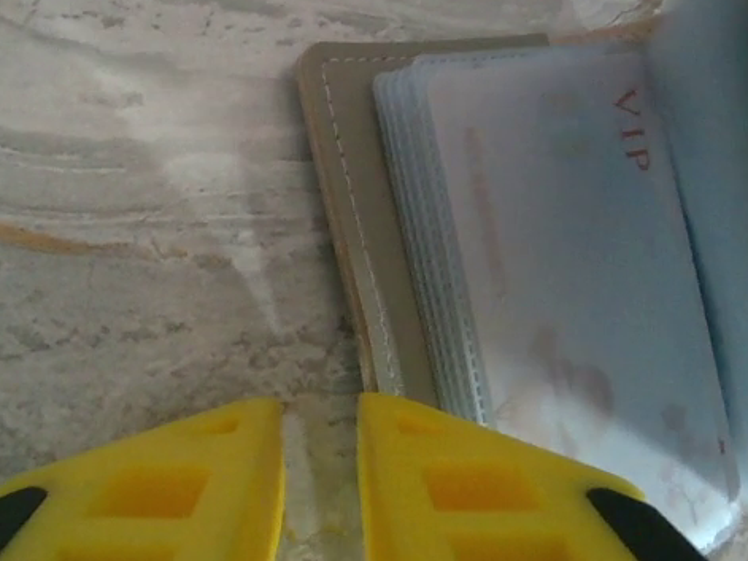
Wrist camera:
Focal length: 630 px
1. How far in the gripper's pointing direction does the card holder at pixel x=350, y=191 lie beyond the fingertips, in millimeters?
That'd be 23 millimeters.
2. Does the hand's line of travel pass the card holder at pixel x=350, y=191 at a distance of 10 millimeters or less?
No.
